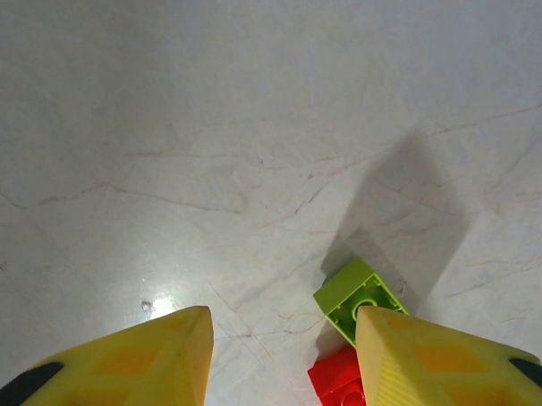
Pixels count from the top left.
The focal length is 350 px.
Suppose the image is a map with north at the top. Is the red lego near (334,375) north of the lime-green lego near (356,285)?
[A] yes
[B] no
B
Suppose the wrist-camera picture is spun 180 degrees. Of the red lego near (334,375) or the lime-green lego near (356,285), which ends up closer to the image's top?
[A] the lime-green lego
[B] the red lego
B
